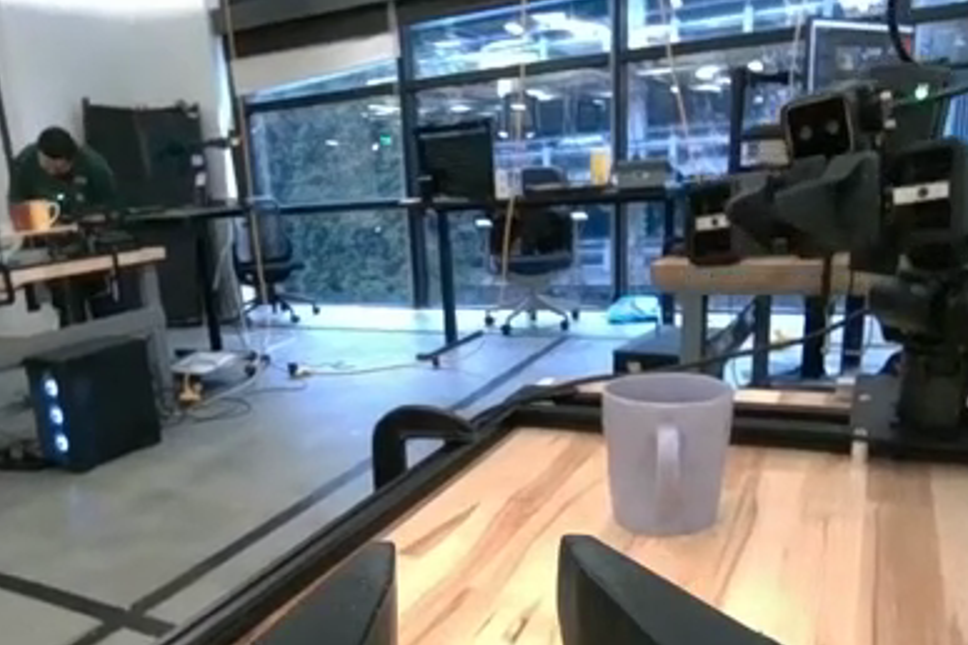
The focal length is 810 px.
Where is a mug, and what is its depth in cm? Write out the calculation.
Pixel: (666, 408)
Opposite edges: (609, 453), (726, 453)
Span in the image = 726 − 609 = 117 px
Real span ≈ 8.0 cm
Depth = focal length × real span ÷ span in the image = 810 × 8.0 ÷ 117 = 55.4 cm
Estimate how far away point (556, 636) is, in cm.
46.3
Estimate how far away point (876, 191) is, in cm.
51.7
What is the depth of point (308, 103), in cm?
539.1
